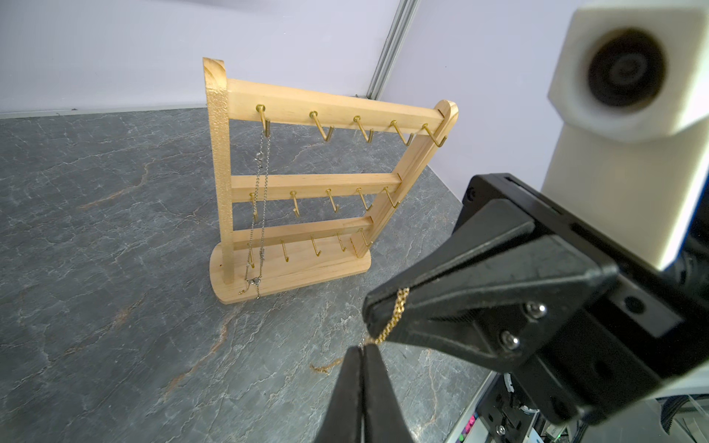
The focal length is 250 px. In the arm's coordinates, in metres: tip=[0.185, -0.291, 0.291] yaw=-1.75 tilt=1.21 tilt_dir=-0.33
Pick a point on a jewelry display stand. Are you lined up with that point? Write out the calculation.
Jewelry display stand: pixel (307, 184)
Where the gripper would land, going straight down: (357, 359)
Gap right in the image ≈ -0.022 m
Gap up in the image ≈ 0.178 m
Image right, in the arm's axes = (cos(yaw), sin(yaw)) = (cos(-1.75), sin(-1.75)) = (-0.178, -0.984)
Image up, in the arm's axes = (-sin(yaw), cos(yaw)) = (0.984, -0.178)
Move = gap right · image right + gap up · image up = -0.022 · (-0.178, -0.984) + 0.178 · (0.984, -0.178) = (0.179, -0.010) m
New position = tip + move = (0.185, -0.291) + (0.179, -0.010) = (0.364, -0.301) m
Distance to move = √(0.179² + (-0.010)²) = 0.179 m
Lined up (within 0.02 m)? 0.179 ≥ 0.02, so no
